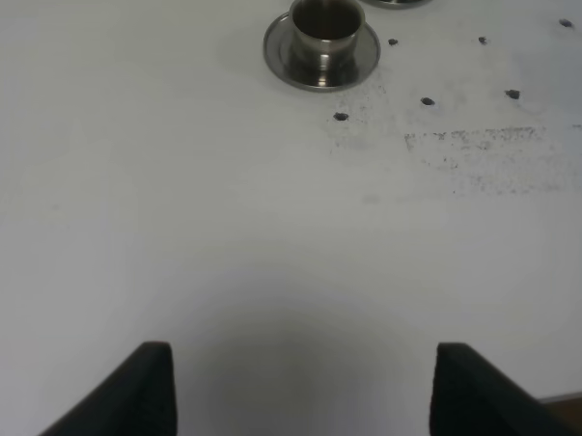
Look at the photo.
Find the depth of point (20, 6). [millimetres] 492 mm
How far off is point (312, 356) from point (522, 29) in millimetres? 351 mm
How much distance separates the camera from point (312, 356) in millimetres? 346 mm
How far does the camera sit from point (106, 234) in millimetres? 381 mm
